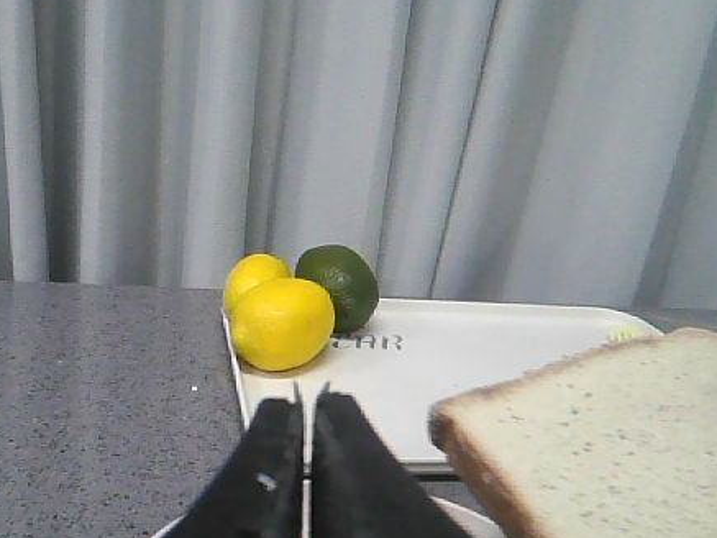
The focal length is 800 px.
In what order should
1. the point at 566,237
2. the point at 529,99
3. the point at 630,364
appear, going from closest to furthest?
the point at 630,364, the point at 529,99, the point at 566,237

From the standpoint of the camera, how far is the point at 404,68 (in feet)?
2.384

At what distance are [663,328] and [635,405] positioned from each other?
486mm

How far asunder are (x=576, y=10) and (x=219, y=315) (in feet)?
1.432

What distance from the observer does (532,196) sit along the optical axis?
2.709 feet

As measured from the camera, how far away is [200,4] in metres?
0.677

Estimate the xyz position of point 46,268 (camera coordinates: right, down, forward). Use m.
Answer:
(-0.285, -0.001, 0.721)

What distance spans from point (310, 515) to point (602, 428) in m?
0.219

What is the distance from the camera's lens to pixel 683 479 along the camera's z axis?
0.291 metres

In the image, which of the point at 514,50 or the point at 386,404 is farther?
the point at 514,50

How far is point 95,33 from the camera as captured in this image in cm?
65.8

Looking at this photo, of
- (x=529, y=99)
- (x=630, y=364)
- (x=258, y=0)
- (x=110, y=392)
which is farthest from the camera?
(x=529, y=99)

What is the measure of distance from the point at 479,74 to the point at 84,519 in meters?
0.515

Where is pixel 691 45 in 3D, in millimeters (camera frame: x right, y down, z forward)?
(306, -207, 767)

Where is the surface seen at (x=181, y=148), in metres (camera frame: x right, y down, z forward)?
(-0.161, -0.109, 0.720)

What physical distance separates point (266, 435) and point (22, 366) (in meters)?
0.487

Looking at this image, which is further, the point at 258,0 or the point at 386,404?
the point at 258,0

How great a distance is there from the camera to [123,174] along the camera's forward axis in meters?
0.713

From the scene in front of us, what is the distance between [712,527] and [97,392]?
37.5cm

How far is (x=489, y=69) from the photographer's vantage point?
2.403 ft

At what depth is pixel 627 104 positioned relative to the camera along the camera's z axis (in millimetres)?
791

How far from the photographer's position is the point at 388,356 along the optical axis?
0.625 meters

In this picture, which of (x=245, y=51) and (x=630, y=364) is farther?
(x=245, y=51)
